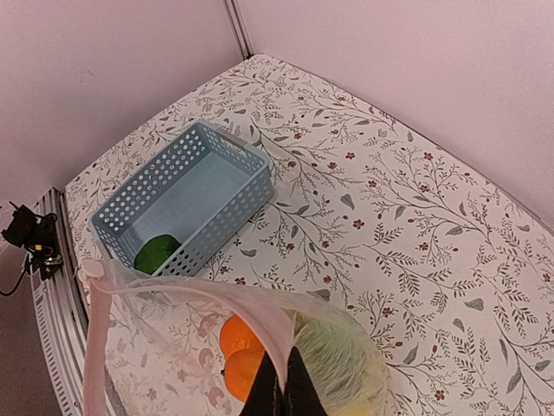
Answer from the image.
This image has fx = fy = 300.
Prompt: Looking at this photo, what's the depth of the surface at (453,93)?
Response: 41 cm

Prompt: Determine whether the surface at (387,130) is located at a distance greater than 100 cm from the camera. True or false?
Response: false

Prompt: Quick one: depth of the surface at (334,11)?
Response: 49 cm

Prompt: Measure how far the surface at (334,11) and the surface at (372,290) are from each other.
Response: 51 cm

